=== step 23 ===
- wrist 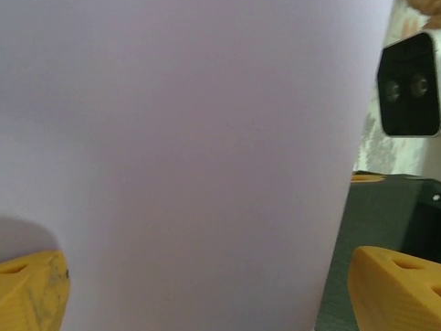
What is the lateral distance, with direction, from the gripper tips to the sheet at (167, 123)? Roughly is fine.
10 mm to the left

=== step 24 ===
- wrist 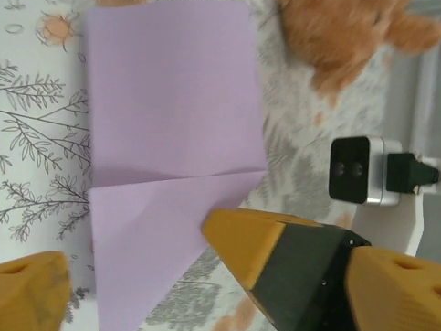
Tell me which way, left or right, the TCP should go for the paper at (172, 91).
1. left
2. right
1

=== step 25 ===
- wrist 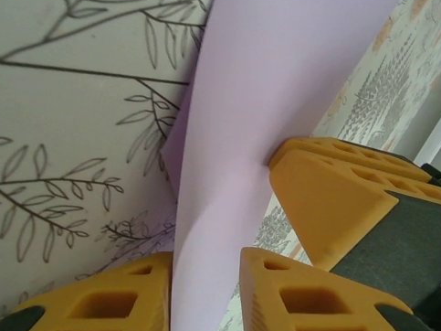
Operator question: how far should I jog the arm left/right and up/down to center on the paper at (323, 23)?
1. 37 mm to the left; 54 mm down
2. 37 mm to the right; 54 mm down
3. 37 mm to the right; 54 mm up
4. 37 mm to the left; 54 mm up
3

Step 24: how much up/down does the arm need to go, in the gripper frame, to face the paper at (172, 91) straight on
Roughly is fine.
7 mm up

